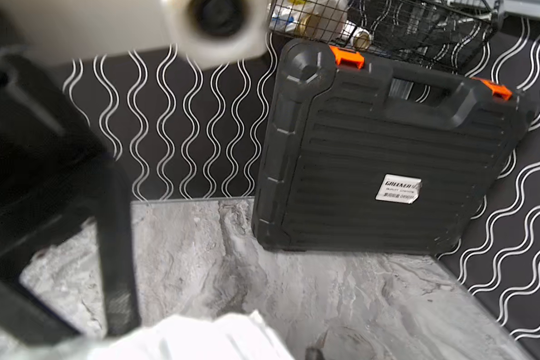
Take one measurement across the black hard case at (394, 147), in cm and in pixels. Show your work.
True size: about 27.3 cm
Opposite edges: (375, 251), (411, 64)
Apparent size = sqrt((411 - 375)^2 + (251 - 64)^2) = 190 px
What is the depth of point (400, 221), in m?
0.486
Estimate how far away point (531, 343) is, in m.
0.460
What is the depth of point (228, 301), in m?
0.391
